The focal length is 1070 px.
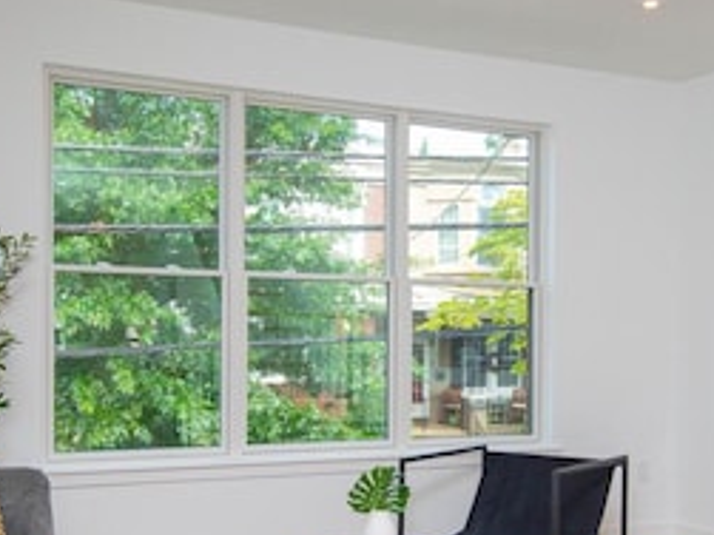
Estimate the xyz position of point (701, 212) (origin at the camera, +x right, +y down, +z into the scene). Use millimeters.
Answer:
(1957, -310, 6027)

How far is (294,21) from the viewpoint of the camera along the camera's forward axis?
518cm

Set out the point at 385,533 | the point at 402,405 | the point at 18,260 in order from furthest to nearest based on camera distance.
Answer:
the point at 402,405 → the point at 18,260 → the point at 385,533

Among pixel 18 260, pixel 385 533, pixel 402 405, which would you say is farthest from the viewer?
pixel 402 405

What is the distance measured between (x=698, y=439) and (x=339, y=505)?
7.04 ft

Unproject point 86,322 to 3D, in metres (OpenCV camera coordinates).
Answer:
(-1.20, 0.26, 4.86)

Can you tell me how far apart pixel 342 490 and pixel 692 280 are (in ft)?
7.81

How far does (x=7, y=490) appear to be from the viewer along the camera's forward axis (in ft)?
12.9

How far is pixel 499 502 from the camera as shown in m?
4.88

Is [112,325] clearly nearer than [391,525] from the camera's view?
No

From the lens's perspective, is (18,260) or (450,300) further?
(450,300)

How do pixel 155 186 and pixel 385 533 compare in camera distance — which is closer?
pixel 385 533

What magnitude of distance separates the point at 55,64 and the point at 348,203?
60.4 inches

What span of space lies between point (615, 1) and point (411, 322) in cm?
188

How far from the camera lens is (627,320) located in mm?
6025

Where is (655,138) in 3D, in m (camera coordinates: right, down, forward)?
(1.73, -0.74, 6.17)

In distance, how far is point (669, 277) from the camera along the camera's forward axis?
20.2 feet

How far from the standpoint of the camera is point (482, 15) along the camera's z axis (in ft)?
16.5

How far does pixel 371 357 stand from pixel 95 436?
4.75 ft

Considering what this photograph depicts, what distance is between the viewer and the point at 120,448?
4.89m

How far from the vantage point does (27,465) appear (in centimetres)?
463

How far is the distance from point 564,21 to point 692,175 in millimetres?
1512

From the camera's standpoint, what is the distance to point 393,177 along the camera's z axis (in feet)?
18.3
